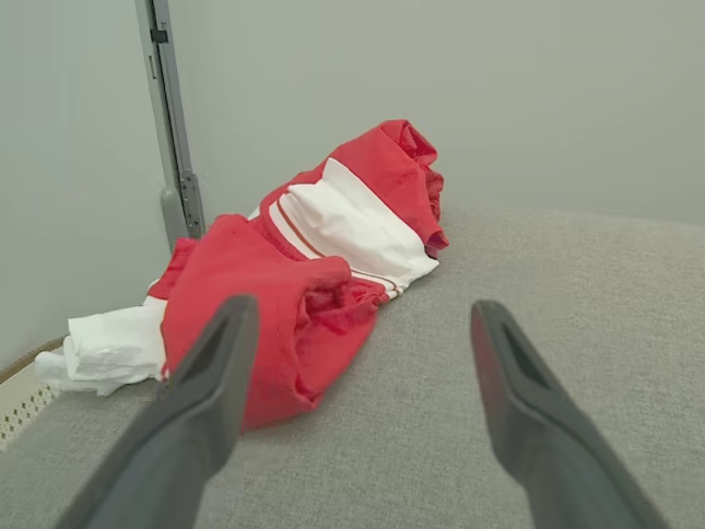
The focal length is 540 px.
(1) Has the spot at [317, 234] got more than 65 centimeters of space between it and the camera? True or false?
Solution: False.
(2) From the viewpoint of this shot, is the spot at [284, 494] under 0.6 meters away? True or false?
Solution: True.
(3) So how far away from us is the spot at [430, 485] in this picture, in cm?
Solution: 25.3 centimeters.
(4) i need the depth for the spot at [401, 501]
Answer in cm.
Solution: 24.9 centimeters.
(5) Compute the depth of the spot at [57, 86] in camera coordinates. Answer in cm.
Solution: 69.5 centimeters.
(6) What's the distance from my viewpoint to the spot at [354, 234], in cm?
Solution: 41.0 centimeters.
